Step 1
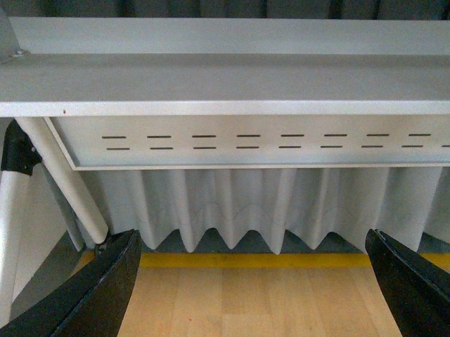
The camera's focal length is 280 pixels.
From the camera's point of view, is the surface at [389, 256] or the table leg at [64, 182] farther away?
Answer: The table leg at [64, 182].
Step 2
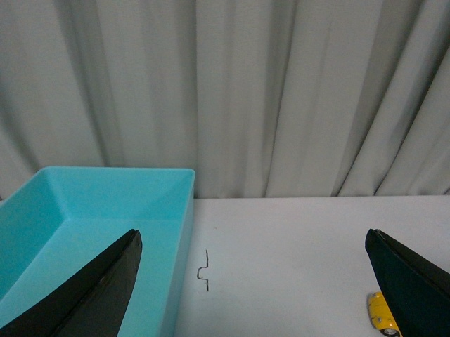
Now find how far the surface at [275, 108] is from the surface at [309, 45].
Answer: 4.1 in.
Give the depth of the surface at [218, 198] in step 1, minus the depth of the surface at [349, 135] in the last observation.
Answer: 8.6 in.
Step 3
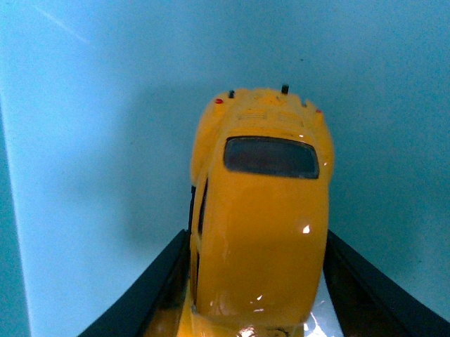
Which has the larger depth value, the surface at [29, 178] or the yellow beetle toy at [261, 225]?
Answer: The surface at [29, 178].
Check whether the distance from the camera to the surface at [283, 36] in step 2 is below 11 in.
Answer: No.
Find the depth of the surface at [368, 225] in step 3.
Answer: 4.5 in.
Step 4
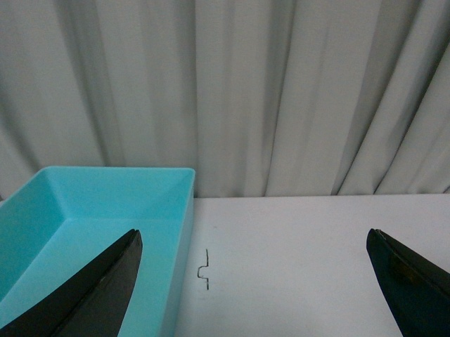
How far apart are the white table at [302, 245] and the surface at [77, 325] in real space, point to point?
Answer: 16.3 in.
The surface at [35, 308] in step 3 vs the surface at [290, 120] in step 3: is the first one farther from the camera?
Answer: Yes.
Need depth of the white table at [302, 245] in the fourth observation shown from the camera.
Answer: 17.3 in.
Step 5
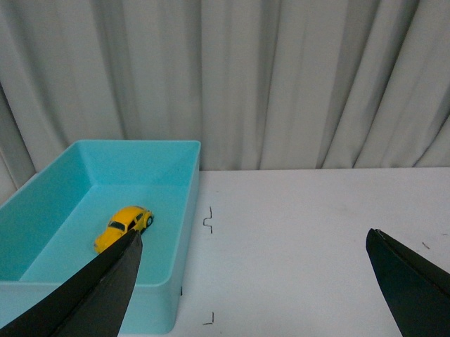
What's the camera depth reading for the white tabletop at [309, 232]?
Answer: 18.4 in.
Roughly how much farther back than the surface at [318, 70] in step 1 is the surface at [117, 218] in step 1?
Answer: 11.6 in.
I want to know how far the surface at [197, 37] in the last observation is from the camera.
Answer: 18.3 in.
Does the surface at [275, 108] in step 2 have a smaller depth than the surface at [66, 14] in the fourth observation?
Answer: No.
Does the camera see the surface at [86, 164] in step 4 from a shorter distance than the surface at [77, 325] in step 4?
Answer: No.
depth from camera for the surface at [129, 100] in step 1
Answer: 14.4 in.
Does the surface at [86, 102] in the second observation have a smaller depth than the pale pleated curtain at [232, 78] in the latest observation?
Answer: Yes.
